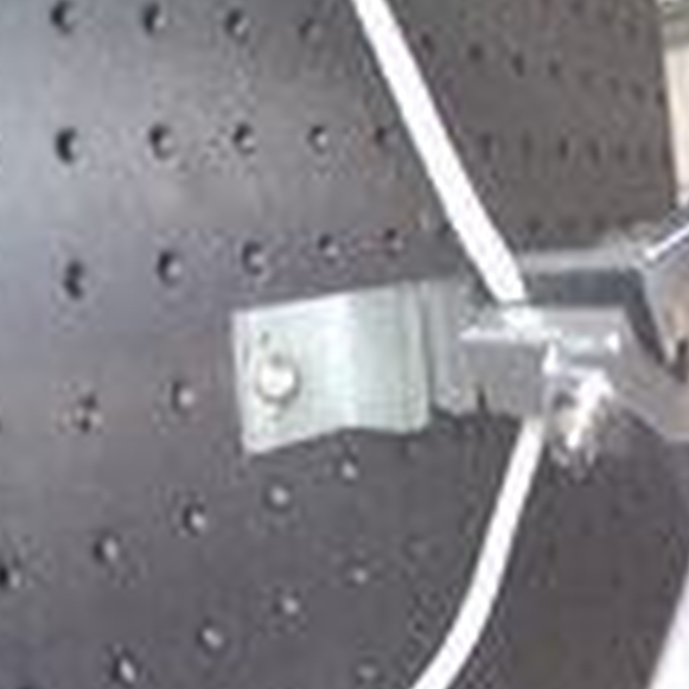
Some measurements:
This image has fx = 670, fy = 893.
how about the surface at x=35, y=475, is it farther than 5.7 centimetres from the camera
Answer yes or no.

yes

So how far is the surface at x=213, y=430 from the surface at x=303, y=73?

Approximately 7.9 centimetres.

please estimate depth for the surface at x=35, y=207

14.1 centimetres.

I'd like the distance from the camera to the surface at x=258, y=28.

The depth is 17.5 centimetres.

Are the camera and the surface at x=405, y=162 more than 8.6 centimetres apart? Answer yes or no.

yes

